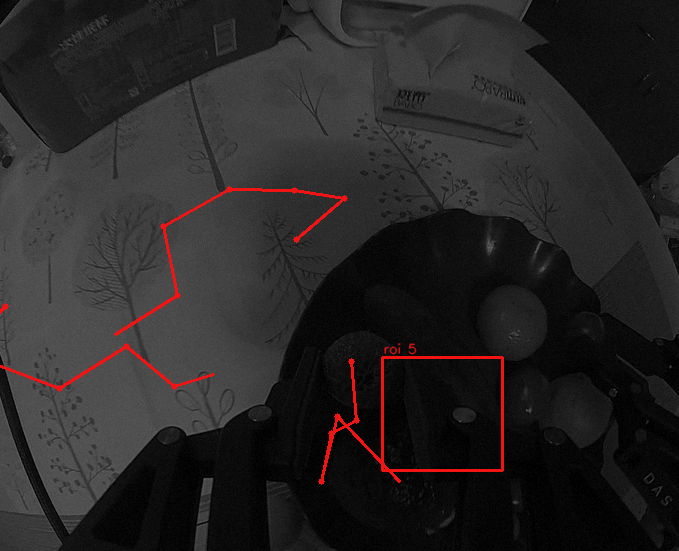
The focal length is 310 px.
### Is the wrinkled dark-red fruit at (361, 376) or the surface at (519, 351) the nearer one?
The wrinkled dark-red fruit at (361, 376)

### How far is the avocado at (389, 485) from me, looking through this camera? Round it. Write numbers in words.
Ten centimetres

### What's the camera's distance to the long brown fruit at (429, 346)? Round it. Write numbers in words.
Fourteen centimetres

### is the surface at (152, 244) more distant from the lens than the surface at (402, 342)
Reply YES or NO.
YES

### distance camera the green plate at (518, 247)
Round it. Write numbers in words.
Eighteen centimetres

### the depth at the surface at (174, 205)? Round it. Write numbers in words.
Nineteen centimetres

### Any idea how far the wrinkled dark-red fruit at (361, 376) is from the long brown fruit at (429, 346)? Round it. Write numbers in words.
Five centimetres

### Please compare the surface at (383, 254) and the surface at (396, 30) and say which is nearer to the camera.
The surface at (383, 254)

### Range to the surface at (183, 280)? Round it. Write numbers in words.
Eighteen centimetres

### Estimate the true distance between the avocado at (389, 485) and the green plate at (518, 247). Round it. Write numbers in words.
Seventeen centimetres

